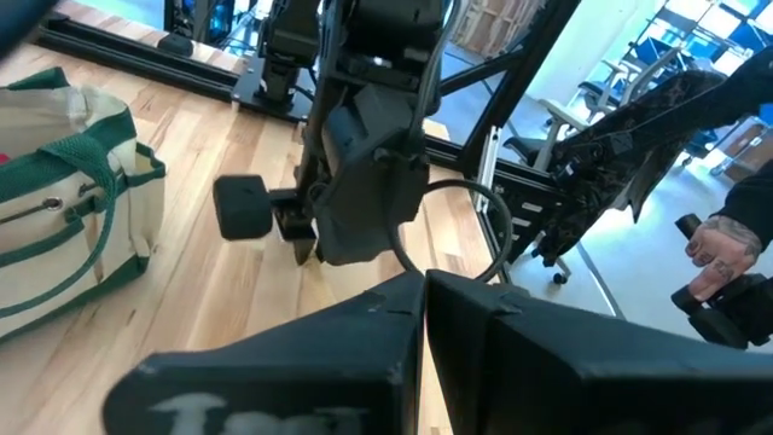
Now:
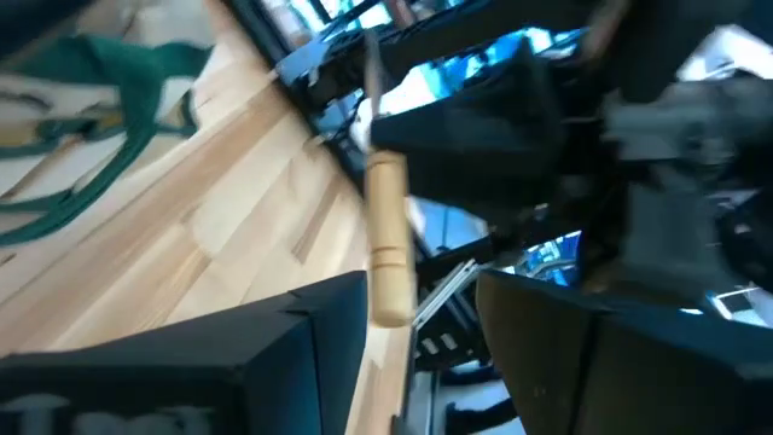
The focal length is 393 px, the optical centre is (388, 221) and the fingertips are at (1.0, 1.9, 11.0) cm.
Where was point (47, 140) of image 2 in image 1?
[71, 223]
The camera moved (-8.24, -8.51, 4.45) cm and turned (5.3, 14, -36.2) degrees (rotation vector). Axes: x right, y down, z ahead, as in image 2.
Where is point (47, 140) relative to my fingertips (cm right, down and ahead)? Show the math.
Match in image 1: (71, 223)
Lens distortion: small
With the camera's turn undone = (71, 223) rotated by (-5.3, -14, 36.2) degrees = (-43, -5)
Disparity in y = -5 − 140 = -145 px
Pixels from centre = -5 − 221 = -226 px
Depth = (focal length × move down − pixels from centre × move ahead) ÷ disparity = (393 × (-8.51) − (-226) × 4.45) ÷ (-145) = (-3344.43 − (-1005.7)) ÷ (-145) = -2338.73 ÷ (-145) = 16.1 cm
Right of the camera ≈ -14.2 cm
Down from the camera ≈ -3.4 cm
Offset = (right, down, depth) − fingertips = (-14.2, -3.4, 16.1) − (1.0, 1.9, 11.0) = (-15.2, -5.3, 5.1) cm
Would closing now pinch that exact spot? no
